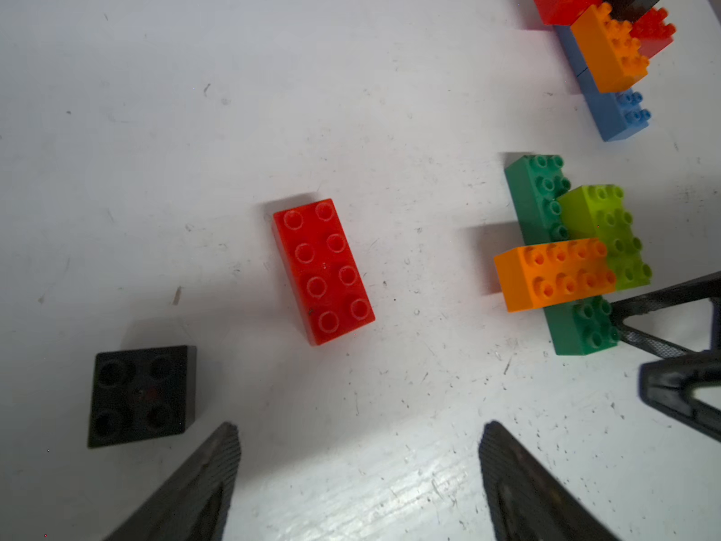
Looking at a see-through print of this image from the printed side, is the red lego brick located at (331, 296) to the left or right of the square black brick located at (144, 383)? Right.
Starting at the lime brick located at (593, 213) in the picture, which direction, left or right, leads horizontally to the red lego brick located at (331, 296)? Left.
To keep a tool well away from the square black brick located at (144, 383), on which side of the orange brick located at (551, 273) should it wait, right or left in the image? Right.
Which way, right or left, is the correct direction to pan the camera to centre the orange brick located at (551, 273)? Right.
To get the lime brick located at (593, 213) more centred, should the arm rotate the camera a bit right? Yes.
